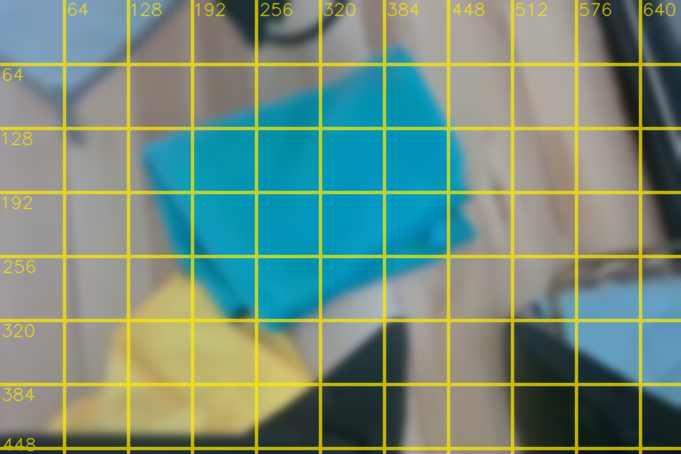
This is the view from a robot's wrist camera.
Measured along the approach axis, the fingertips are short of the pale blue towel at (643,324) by 181 millimetres.
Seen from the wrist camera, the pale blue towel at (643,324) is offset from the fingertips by 141 millimetres right.
